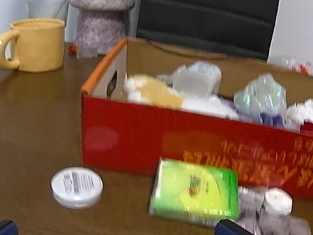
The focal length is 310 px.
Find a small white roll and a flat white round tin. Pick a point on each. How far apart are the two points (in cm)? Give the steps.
Small white roll: at (278, 202), depth ~ 24.0 cm
Flat white round tin: at (76, 187), depth ~ 24.0 cm
Difference across the image ~ 17.3 cm
Depth difference = 24.0 - 24.0 = 0.0 cm
Total distance = sqrt(difference across the image**2 + depth difference**2) = sqrt(17.3**2 + 0.0**2) = 17.3 cm
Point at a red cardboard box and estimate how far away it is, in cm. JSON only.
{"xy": [202, 142], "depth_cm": 24.4}
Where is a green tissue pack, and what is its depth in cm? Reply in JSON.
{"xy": [196, 192], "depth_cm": 22.6}
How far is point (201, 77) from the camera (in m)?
0.33
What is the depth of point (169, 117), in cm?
23.7
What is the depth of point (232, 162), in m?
0.25
